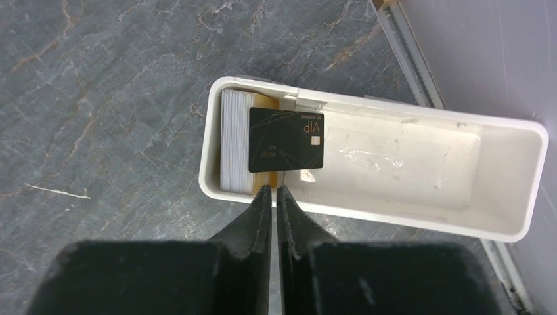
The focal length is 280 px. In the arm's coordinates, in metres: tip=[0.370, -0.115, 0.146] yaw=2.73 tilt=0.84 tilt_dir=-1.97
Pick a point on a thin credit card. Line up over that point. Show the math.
Thin credit card: pixel (287, 131)
Going straight down, the gripper lands at: (276, 172)
Gap right in the picture ≈ 0.009 m
Gap up in the picture ≈ 0.035 m
Picture right, in the arm's axes = (cos(yaw), sin(yaw)) = (cos(2.73), sin(2.73)) = (-0.916, 0.400)
Picture up, in the arm's axes = (-sin(yaw), cos(yaw)) = (-0.400, -0.916)
Move = gap right · picture right + gap up · picture up = 0.009 · (-0.916, 0.400) + 0.035 · (-0.400, -0.916) = (-0.022, -0.028) m
New position = tip + move = (0.370, -0.115) + (-0.022, -0.028) = (0.348, -0.143) m
Length of the move = √((-0.022)² + (-0.028)²) = 0.036 m
Lined up before moving (within 0.02 m)? 0.036 ≥ 0.02, so no
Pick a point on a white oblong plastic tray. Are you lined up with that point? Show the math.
White oblong plastic tray: pixel (432, 168)
Going straight down, the gripper lands at: (276, 172)
Gap right in the picture ≈ 0.155 m
Gap up in the picture ≈ 0.000 m
Picture right, in the arm's axes = (cos(yaw), sin(yaw)) = (cos(2.73), sin(2.73)) = (-0.916, 0.400)
Picture up, in the arm's axes = (-sin(yaw), cos(yaw)) = (-0.400, -0.916)
Move = gap right · picture right + gap up · picture up = 0.155 · (-0.916, 0.400) + 0.000 · (-0.400, -0.916) = (-0.142, 0.062) m
New position = tip + move = (0.370, -0.115) + (-0.142, 0.062) = (0.228, -0.053) m
Length of the move = √((-0.142)² + 0.062²) = 0.155 m
Lined up (within 0.02 m)? 0.155 ≥ 0.02, so no
